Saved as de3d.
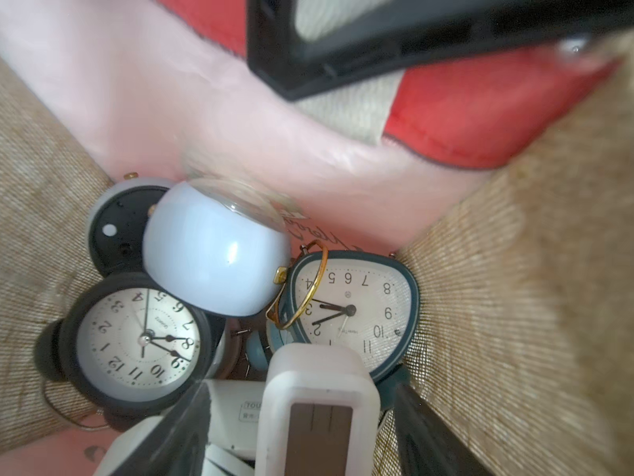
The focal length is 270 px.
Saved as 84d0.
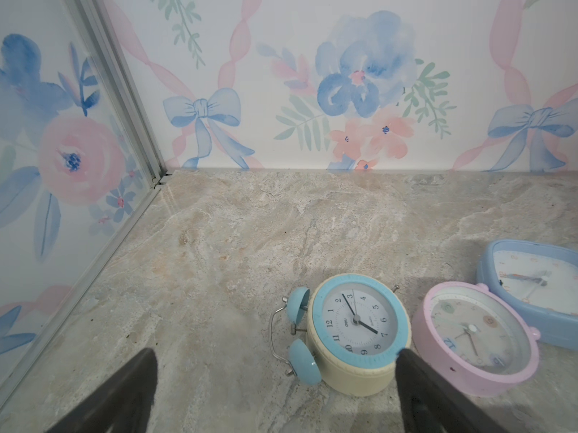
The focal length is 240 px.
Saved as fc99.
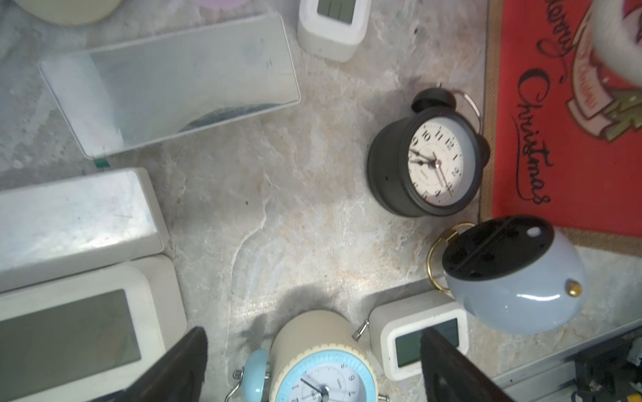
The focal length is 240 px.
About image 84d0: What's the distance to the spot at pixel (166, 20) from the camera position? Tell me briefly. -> Somewhere near 36.5 centimetres.
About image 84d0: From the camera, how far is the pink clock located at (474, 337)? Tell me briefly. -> 21.5 centimetres, roughly.
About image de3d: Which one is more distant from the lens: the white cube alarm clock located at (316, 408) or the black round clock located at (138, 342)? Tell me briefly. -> Looks like the black round clock.
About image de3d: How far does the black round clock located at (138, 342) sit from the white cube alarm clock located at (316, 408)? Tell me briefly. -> Roughly 11.6 centimetres in a straight line.
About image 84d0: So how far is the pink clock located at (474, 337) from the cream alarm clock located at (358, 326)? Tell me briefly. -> ~10.6 centimetres
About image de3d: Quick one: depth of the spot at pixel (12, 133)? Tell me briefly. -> It's about 13.5 centimetres away.
